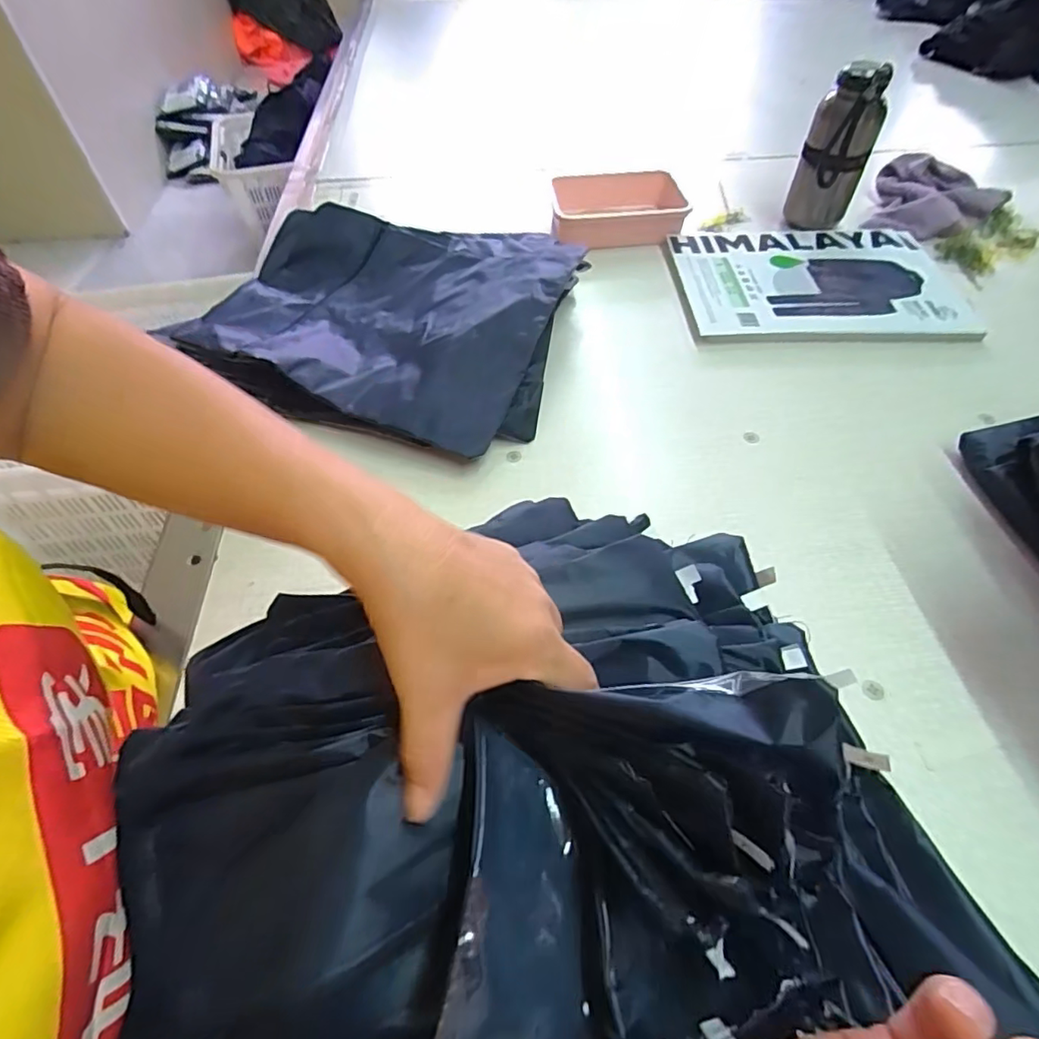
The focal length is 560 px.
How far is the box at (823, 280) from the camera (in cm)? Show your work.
Endpoints: (675, 288), (961, 288)
Physical size ≈ 34.3 cm
Size in pixels = 961 − 675 = 286 px
Depth = focal length × physical size / size in pixels = 560 × 34.3 / 286 = 67.2 cm
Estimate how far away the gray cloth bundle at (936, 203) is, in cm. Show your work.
Endpoints: (878, 173), (1009, 202)
Physical size ≈ 18.2 cm
Size in pixels = √((1009 − 878)² + (202 − 173)²) = 134 px
Depth = focal length × physical size / size in pixels = 560 × 18.2 / 134 = 76.1 cm
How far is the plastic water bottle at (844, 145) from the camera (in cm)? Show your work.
Endpoints: (872, 61), (804, 230)
Physical size ≈ 22.8 cm
Size in pixels = √((872 − 804)² + (230 − 61)²) = 182 px
Depth = focal length × physical size / size in pixels = 560 × 22.8 / 182 = 70.2 cm
